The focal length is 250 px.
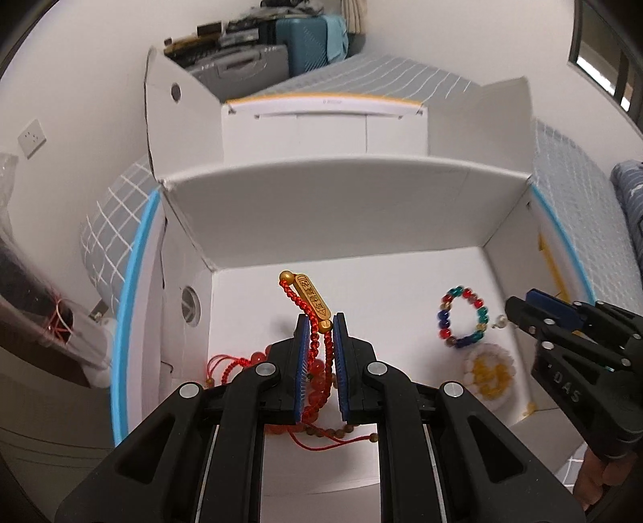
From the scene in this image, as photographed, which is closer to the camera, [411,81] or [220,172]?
[220,172]

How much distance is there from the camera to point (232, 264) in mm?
233

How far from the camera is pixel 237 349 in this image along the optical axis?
198 millimetres

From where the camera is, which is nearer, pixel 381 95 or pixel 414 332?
pixel 414 332

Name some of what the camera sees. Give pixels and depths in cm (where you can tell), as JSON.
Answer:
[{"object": "multicoloured bead bracelet", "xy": [463, 316]}, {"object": "gold bar charm", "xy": [311, 300], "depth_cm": 12.4}, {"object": "open white box", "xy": [342, 209], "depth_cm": 19.1}, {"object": "dark pillow", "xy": [631, 200]}]

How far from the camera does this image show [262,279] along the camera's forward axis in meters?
0.235

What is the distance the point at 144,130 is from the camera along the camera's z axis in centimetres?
59.1

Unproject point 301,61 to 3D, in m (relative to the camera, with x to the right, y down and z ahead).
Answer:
(-0.068, -0.751, 0.690)

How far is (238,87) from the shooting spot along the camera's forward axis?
22.60 inches

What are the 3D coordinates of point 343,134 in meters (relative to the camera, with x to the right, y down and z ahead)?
(0.036, -0.201, 0.344)

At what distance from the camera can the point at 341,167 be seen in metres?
0.155

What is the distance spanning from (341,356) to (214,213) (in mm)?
144

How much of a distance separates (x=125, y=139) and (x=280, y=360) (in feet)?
2.953

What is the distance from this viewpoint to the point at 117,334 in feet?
0.284

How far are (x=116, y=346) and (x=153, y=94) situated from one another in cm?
17.2

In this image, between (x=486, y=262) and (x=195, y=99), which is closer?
(x=195, y=99)

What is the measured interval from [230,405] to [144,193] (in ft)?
1.248

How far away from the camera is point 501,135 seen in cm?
19.8
